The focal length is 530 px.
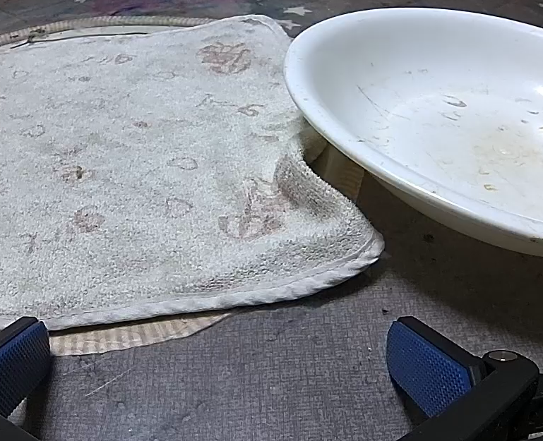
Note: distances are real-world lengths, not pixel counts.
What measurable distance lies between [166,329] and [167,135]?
0.393 ft

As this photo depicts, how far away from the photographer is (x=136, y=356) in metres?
0.15

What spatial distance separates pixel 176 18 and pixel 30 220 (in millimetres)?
247

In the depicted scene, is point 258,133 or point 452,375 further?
point 258,133

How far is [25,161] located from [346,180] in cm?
14.9

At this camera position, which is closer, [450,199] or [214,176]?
[450,199]

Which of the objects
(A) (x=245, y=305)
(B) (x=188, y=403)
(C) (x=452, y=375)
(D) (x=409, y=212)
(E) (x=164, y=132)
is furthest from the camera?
(E) (x=164, y=132)

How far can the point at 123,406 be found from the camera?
13.8cm

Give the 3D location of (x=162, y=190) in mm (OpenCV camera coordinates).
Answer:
(-46, -12, 218)

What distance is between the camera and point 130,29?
0.37 meters

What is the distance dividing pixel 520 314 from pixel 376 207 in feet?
0.24

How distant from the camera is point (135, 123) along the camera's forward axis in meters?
0.26

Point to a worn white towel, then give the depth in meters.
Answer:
(59, 176), 0.223 meters

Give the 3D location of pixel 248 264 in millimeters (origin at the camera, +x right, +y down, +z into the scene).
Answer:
(-8, 15, 180)

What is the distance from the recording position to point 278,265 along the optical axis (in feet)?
0.58

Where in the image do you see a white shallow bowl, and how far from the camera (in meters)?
(504, 133), 0.261 meters

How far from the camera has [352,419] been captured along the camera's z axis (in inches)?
5.50

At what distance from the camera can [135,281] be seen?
0.577 feet

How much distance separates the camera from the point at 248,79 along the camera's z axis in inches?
11.97
